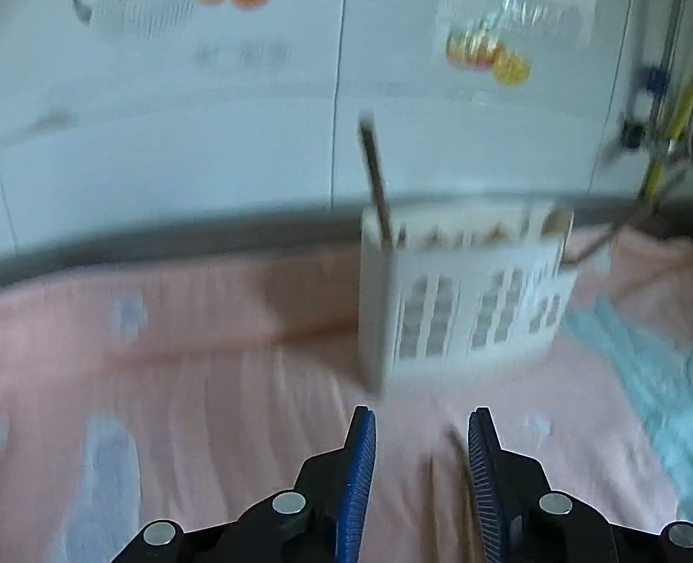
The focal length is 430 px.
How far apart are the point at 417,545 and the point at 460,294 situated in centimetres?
17.9

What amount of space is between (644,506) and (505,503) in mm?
285

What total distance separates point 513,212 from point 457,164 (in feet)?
0.318

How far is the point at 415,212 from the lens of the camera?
33.5 centimetres

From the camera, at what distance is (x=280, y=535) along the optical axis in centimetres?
6.8

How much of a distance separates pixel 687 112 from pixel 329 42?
18.62 inches

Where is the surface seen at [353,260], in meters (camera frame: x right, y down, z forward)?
(0.007, -0.020, 0.402)

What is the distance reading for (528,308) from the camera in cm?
33.6

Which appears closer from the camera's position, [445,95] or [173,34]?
[173,34]

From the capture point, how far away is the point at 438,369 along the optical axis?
344mm

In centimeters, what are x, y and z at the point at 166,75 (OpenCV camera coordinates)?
(-15.6, -17.1, 31.1)

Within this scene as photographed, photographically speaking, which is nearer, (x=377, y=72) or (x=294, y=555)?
(x=294, y=555)

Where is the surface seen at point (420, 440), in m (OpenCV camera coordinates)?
(0.055, 0.122, 0.315)

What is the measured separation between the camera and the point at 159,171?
0.355m

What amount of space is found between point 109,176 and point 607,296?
0.586 m

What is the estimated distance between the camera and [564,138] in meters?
0.436

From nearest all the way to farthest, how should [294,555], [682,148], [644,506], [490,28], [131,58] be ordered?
1. [294,555]
2. [644,506]
3. [131,58]
4. [490,28]
5. [682,148]

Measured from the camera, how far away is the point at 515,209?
0.357 meters

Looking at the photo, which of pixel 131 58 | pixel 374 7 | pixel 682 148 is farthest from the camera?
pixel 682 148

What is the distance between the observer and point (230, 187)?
38.1cm

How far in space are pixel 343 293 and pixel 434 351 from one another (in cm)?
11.5

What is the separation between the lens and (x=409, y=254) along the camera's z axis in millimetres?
277
